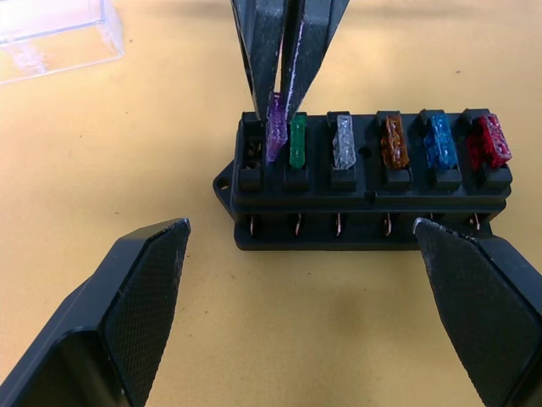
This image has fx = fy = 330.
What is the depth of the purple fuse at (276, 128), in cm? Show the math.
Actual size ~ 2.1 cm
Opposite edges: (276, 92), (276, 158)
Apparent size = 158 - 92 = 66 px
Depth = focal length * actual size / apparent size = 330 * 2.1 / 66 = 10.5 cm
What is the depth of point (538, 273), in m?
0.07
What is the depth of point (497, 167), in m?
0.11
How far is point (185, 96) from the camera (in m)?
0.17
